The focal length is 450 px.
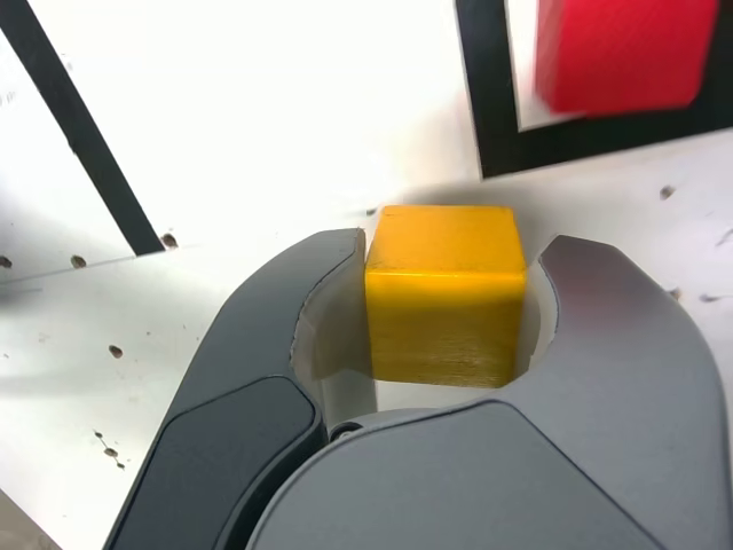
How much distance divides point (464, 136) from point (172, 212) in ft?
0.489

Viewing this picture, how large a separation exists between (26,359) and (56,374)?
0.022 m

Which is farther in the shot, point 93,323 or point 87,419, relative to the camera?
point 87,419

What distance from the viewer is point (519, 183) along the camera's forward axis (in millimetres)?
194

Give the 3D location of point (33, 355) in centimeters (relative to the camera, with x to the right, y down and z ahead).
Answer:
(-22.9, 5.6, 30.7)

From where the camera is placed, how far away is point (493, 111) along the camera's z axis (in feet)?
0.593

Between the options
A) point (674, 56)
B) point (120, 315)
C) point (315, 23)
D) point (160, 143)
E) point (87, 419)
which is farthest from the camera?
point (87, 419)

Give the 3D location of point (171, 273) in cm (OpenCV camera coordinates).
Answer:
(-10.8, -0.1, 25.0)

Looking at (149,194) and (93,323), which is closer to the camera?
(149,194)

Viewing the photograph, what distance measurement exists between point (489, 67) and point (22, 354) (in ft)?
1.133

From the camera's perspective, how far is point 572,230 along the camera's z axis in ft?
0.659

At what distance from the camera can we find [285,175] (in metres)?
0.209

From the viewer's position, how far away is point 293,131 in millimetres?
198

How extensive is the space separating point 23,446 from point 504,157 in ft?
1.430

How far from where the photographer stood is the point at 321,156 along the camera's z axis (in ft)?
0.661

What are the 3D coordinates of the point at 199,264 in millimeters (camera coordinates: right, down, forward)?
(-89, -6, 243)

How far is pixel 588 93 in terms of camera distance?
13.6cm

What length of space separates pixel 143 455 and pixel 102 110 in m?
0.265

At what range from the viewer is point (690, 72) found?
12.9 cm

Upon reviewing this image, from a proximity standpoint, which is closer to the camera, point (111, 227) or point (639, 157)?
point (639, 157)

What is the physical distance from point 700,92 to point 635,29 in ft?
0.212

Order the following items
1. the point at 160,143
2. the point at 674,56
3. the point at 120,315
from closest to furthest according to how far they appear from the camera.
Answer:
1. the point at 674,56
2. the point at 160,143
3. the point at 120,315

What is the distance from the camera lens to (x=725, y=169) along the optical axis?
7.00 inches
